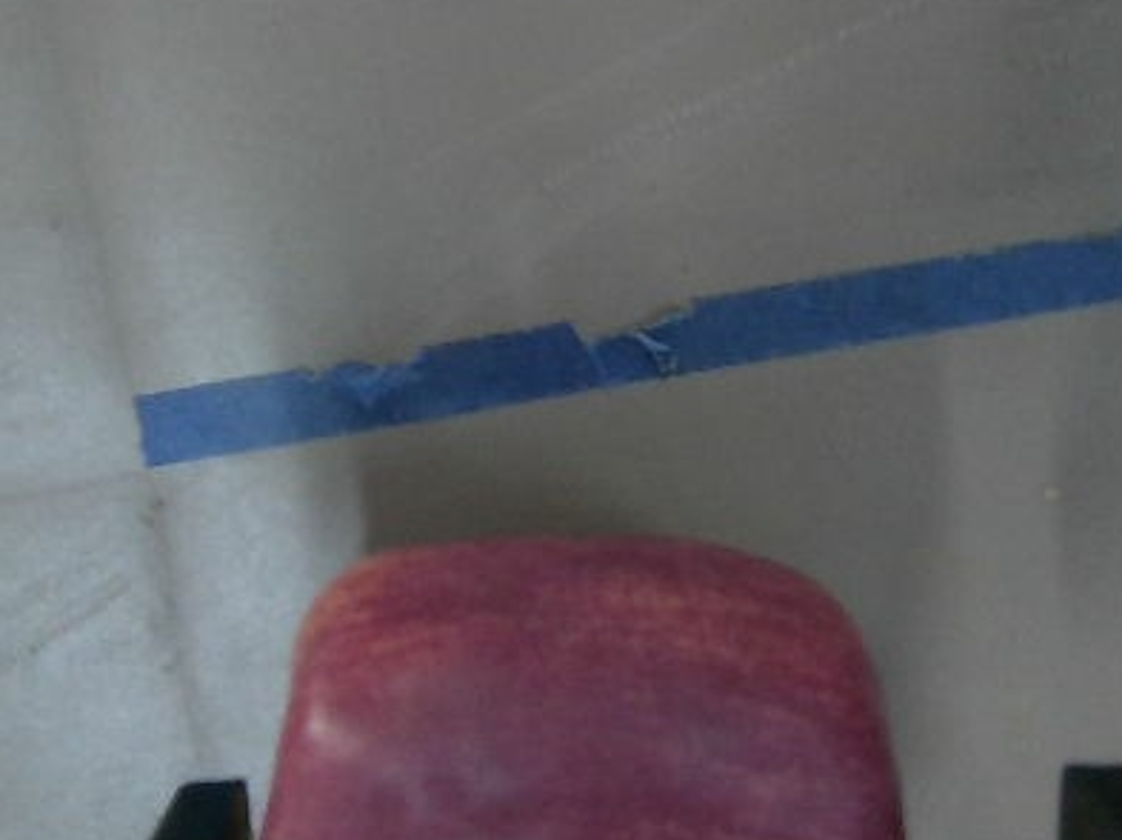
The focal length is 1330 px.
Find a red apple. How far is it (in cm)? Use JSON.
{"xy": [583, 772], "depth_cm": 13.4}
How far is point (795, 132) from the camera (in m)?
0.176
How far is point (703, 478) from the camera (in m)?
0.184
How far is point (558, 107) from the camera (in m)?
0.174
